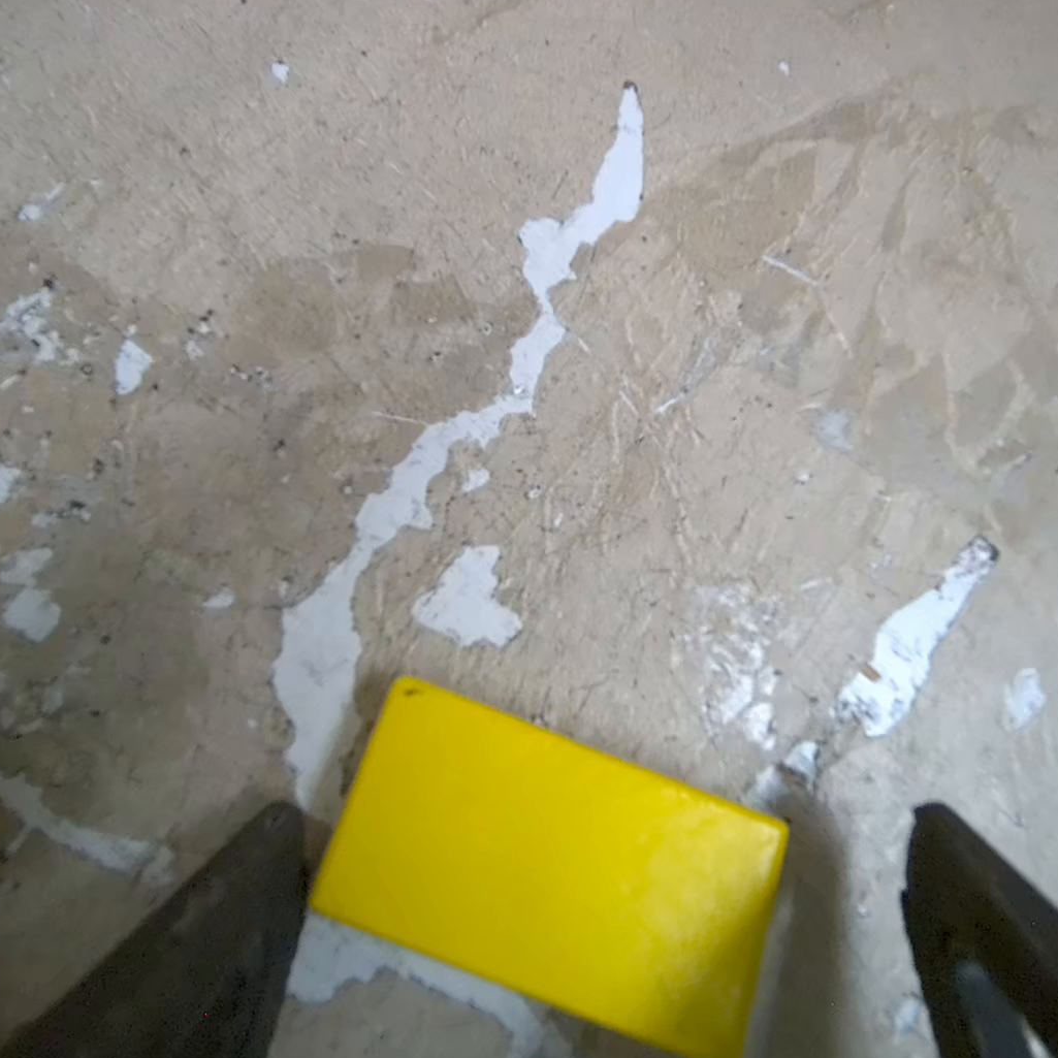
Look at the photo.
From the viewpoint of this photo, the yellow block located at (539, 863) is 9.3 centimetres away.
